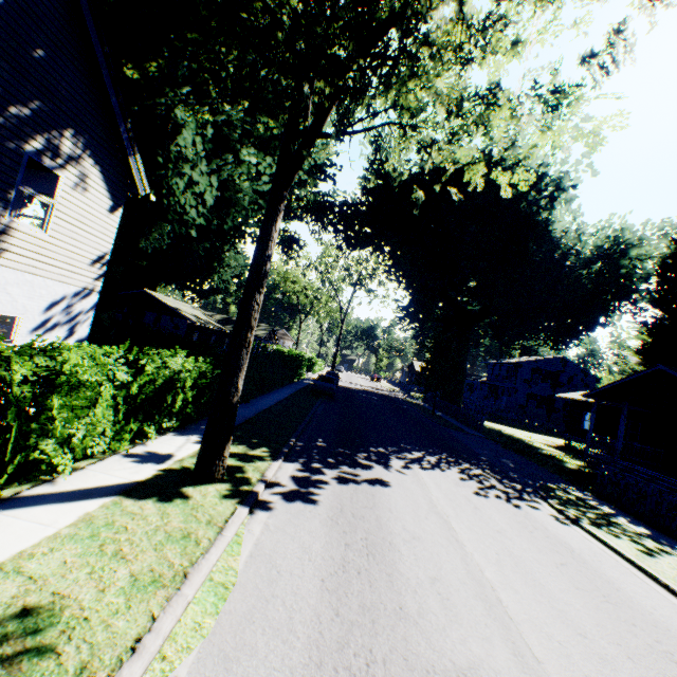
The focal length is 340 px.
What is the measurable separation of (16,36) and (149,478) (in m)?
9.02

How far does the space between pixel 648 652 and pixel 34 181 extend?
688 inches

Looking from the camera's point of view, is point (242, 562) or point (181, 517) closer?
point (242, 562)

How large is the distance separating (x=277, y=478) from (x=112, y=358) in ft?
15.0

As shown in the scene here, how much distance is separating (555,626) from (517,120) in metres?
8.36

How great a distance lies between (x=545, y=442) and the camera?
3039cm

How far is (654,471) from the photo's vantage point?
18938mm

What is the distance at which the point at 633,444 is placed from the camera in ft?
74.3

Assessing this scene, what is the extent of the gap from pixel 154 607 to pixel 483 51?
9738 millimetres

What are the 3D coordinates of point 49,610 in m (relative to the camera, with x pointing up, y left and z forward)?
(-2.70, 2.87, 3.35)

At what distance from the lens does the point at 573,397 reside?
3081 cm

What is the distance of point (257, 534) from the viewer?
225 inches

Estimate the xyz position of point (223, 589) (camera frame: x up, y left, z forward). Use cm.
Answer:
(-320, 146, 431)

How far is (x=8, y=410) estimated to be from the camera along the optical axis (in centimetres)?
495

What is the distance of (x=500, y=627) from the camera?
4.75m

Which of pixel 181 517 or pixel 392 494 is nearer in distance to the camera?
pixel 181 517

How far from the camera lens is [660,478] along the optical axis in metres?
17.0

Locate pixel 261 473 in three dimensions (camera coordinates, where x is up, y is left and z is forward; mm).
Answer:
(-3225, 1834, 8094)

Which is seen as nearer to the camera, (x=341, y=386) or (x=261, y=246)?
(x=261, y=246)

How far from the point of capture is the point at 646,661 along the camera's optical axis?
4738 mm

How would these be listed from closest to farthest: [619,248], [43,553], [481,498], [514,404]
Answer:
[43,553] → [481,498] → [619,248] → [514,404]

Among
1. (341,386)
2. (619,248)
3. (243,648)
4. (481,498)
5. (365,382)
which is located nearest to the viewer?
(243,648)

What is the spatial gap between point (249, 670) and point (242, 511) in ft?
9.57
